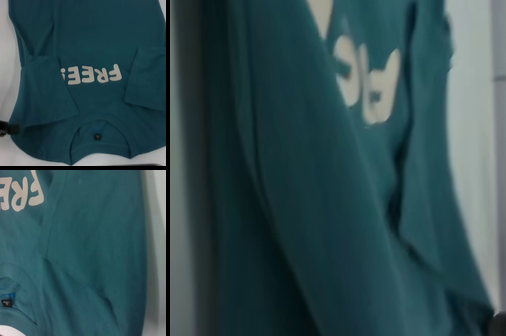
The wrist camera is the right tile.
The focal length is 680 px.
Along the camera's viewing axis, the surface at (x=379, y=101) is 16 in out.
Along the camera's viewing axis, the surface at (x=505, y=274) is 36 in out.
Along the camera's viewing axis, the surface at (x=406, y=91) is 19 in out.
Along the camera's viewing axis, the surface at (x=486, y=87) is 34 in out.
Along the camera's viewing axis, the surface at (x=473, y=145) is 30 in out.
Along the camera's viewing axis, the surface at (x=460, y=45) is 28 in out.
